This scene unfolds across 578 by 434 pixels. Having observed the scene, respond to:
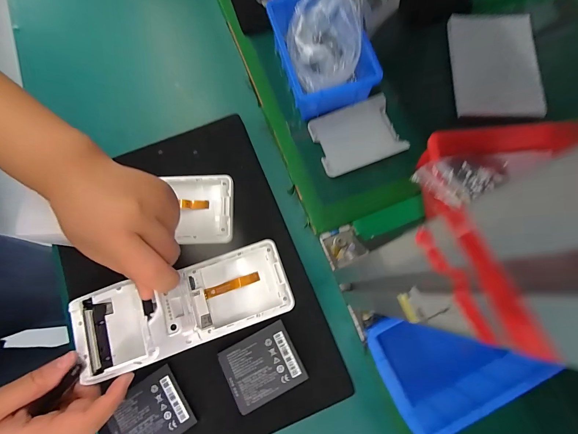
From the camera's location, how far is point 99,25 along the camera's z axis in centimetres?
98.4

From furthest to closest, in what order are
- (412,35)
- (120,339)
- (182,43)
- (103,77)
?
(103,77), (182,43), (412,35), (120,339)

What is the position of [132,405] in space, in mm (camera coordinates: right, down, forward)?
(-153, 184, 283)

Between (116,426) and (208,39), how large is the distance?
804 mm

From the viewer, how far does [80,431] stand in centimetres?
22.3

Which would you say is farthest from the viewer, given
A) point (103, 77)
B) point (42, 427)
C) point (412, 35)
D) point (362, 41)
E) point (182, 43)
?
point (103, 77)

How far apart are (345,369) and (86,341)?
248mm

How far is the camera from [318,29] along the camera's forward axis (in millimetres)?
344

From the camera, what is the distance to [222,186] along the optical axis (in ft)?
1.097

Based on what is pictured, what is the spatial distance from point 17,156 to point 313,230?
0.268m

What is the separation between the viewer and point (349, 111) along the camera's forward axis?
0.349m

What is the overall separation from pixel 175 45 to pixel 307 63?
69.6cm

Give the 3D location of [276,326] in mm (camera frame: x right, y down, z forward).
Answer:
(-13, 113, 300)

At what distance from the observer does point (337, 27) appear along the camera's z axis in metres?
0.327

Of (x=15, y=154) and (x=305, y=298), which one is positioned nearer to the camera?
(x=15, y=154)

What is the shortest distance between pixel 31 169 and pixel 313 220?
25.5 cm

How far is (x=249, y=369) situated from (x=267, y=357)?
0.022 meters

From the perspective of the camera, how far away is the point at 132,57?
38.56 inches

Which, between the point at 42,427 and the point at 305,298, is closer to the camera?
the point at 42,427

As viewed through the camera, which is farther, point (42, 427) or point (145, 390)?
point (145, 390)

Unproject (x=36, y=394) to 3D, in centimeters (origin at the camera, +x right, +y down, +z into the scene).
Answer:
(-20.3, 14.3, 23.3)

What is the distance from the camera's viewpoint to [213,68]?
32.15 inches

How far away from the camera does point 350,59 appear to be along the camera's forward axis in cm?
31.3
